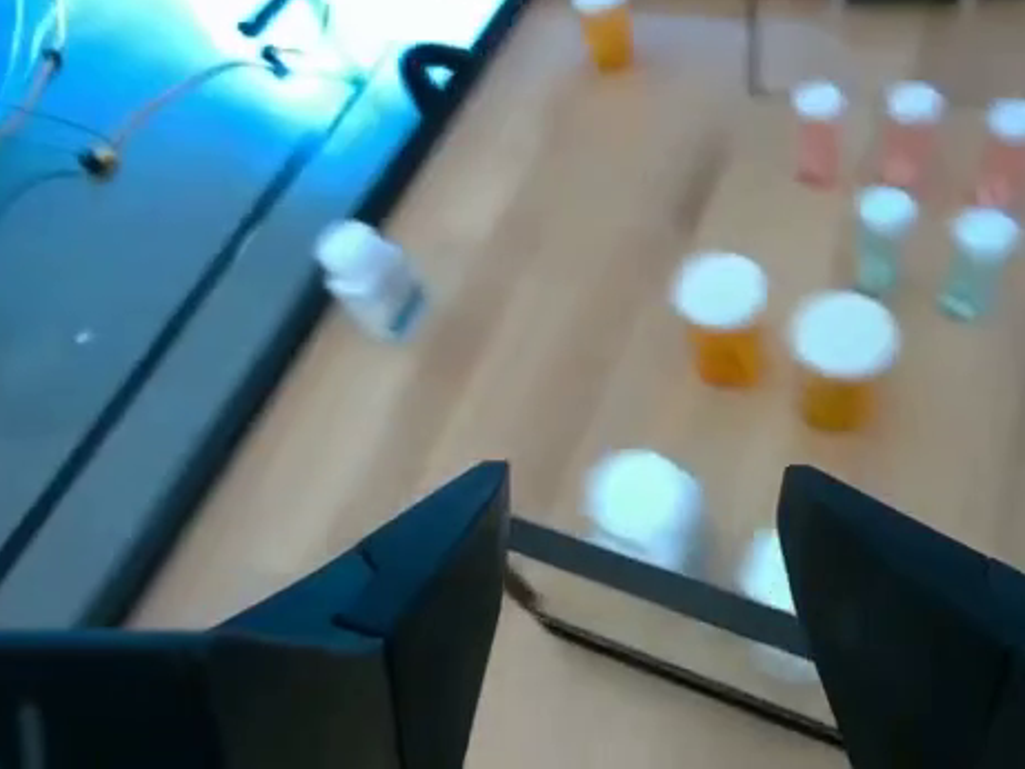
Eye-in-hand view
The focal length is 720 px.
If a scanner bar swept this photo starting at its right side, which would it pass over sooner, the small white-capped bottle near x=983, y=227 or the small white bottle near x=370, y=278?
[1] the small white-capped bottle
[2] the small white bottle
1
If the white cap near x=846, y=336 were dragged vertically to the bottom of the photo, would the bottom-right quarter contain it?
[1] yes
[2] no
1
Scanning the image like a line of English text, which would you come to first, the small white-capped bottle near x=983, y=227 or the small white bottle near x=370, y=278?
[1] the small white bottle
[2] the small white-capped bottle
1
For a time-of-flight sensor at the lens, would the white cap near x=846, y=336 or the small white bottle near x=370, y=278 return its echo earlier? Select the small white bottle near x=370, y=278 or the white cap near x=846, y=336.
[1] the small white bottle
[2] the white cap
2
Of left or right, which half of the picture contains the white cap near x=846, y=336?
[1] left
[2] right
2
